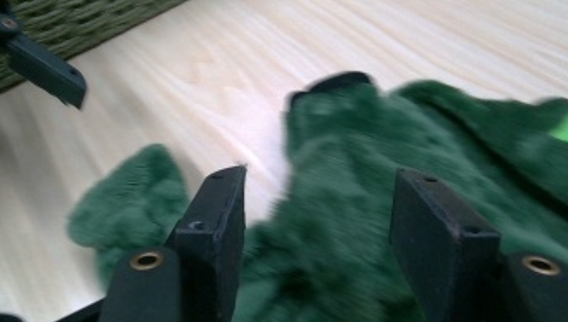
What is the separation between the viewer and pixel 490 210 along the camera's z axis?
0.16 meters

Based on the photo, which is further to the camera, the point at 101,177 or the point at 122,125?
the point at 122,125

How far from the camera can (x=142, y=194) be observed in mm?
180

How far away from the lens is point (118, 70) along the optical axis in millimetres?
284

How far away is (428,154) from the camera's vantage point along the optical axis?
175 millimetres

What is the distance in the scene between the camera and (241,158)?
0.23 meters

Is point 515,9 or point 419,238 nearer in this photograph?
point 419,238

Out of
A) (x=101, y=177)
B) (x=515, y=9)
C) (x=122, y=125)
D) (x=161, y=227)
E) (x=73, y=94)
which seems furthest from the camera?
(x=515, y=9)

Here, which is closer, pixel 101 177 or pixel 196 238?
pixel 196 238

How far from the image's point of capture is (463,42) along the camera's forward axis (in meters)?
0.27

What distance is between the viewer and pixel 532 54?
0.25 m

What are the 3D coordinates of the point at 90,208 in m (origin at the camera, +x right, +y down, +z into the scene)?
(-0.092, 0.023, 0.178)

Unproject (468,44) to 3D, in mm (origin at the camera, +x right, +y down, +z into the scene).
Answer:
(129, -82, 264)

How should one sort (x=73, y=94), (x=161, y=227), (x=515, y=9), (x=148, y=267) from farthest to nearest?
(x=515, y=9)
(x=73, y=94)
(x=161, y=227)
(x=148, y=267)

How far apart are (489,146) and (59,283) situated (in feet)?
0.74

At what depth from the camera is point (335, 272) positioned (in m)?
0.15

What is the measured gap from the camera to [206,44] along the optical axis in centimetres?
29.0

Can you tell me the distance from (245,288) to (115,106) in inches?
6.77

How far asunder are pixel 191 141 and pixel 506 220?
17.6 cm

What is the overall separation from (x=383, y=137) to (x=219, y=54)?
0.511 ft

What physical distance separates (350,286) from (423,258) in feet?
0.23

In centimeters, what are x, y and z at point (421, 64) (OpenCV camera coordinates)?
(9.3, -6.5, 25.7)

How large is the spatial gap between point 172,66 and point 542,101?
236 mm
